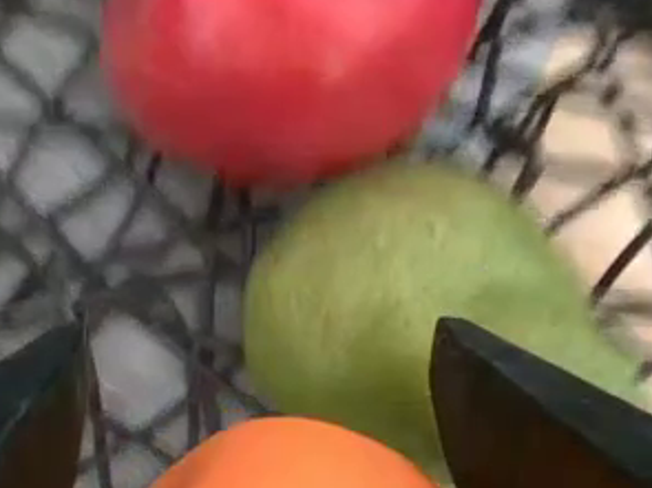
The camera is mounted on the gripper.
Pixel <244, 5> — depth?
12.5cm.

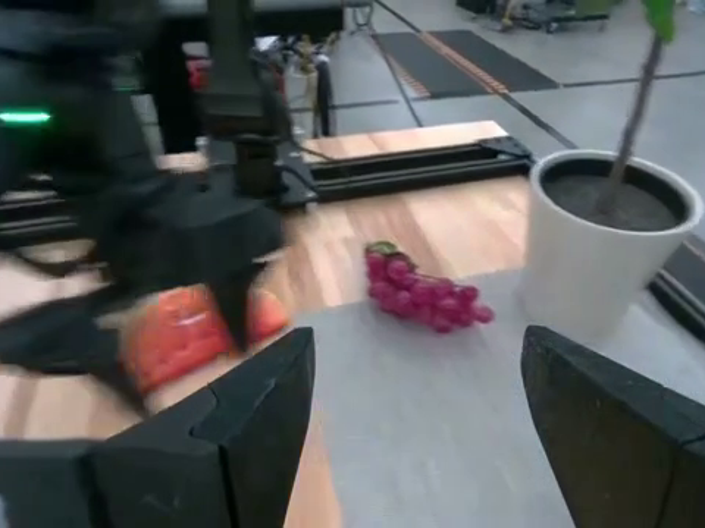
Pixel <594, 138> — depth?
257.7cm.

